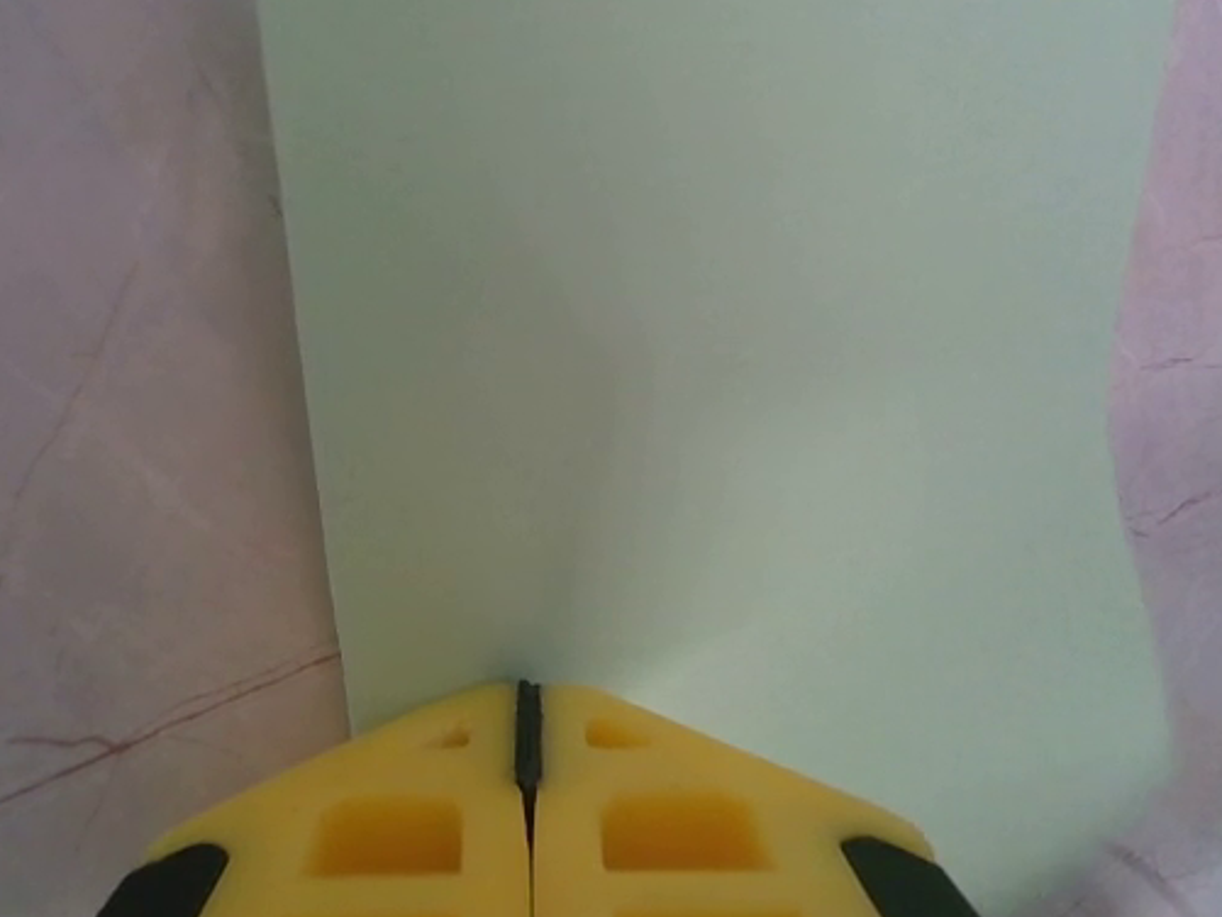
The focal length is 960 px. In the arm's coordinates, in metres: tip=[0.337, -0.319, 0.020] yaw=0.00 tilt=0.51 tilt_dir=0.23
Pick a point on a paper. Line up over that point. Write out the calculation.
Paper: pixel (711, 237)
Where the gripper would land: (521, 729)
Error right in the picture ≈ 0.017 m
Error up in the picture ≈ 0.047 m
Picture right, in the arm's axes = (cos(yaw), sin(yaw)) = (cos(0.00), sin(0.00)) = (1.000, 0.000)
Picture up, in the arm's axes = (-sin(yaw), cos(yaw)) = (0.000, 1.000)
Move = error right × picture right + error up × picture up = 0.017 × (1.000, 0.000) + 0.047 × (0.000, 1.000) = (0.017, 0.047) m
New position = tip + move = (0.337, -0.319) + (0.017, 0.047) = (0.354, -0.272) m
Length of the move = √(0.017² + 0.047²) = 0.050 m
Lined up before the move (within 0.02 m)? 0.050 ≥ 0.02, so no
